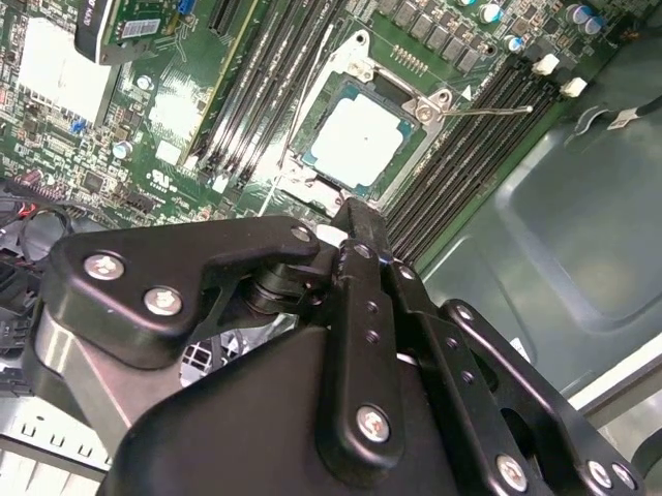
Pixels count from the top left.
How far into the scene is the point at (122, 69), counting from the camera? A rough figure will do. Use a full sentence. In camera coordinates, the point at (122, 69) has a depth of 23 centimetres.
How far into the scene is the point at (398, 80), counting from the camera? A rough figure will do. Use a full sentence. In camera coordinates, the point at (398, 80) has a depth of 23 centimetres.
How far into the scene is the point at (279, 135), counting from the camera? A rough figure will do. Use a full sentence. In camera coordinates, the point at (279, 135) has a depth of 25 centimetres.
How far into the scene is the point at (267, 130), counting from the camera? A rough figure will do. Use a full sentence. In camera coordinates, the point at (267, 130) has a depth of 24 centimetres.
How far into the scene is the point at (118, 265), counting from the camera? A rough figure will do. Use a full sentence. In camera coordinates, the point at (118, 265) has a depth of 7 centimetres.
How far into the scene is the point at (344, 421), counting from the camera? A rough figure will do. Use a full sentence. In camera coordinates, the point at (344, 421) has a depth of 6 centimetres.
